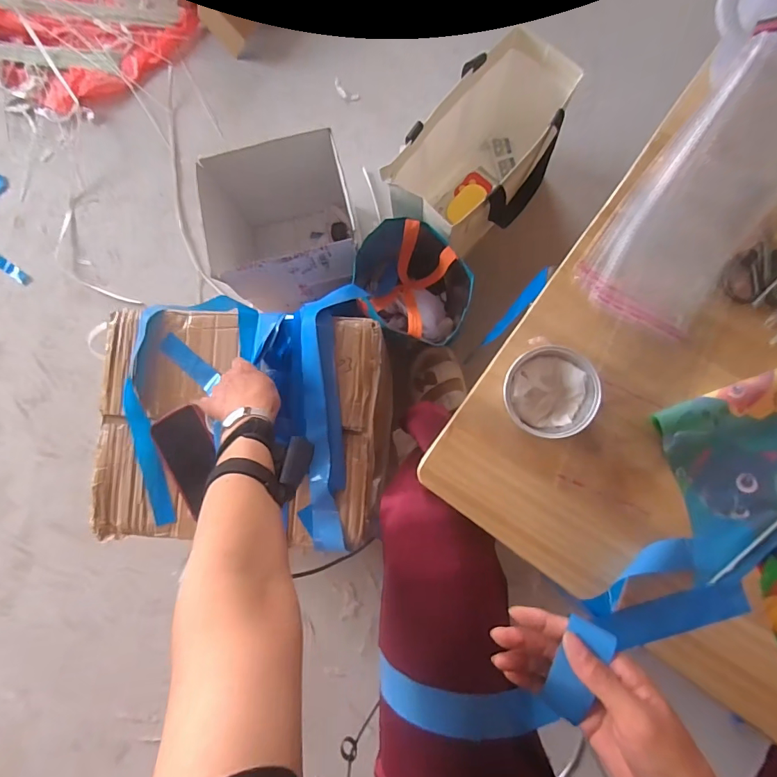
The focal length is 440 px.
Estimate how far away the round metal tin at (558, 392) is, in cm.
40.6
